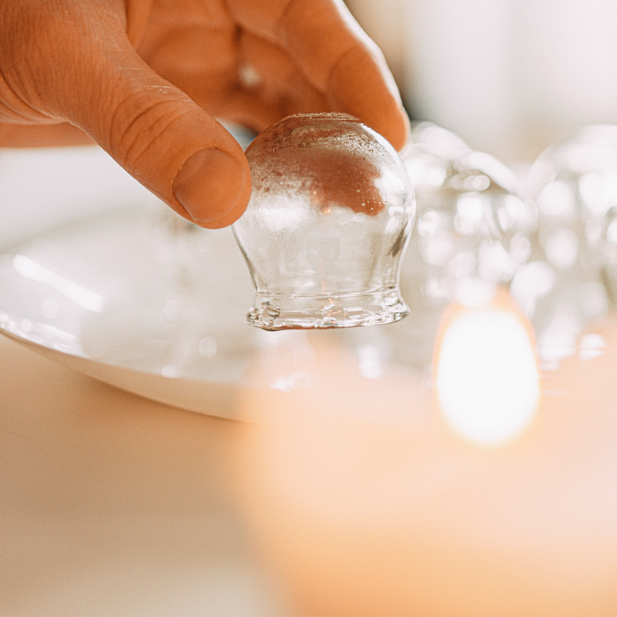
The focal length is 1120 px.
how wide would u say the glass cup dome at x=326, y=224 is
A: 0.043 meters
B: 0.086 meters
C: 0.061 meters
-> A
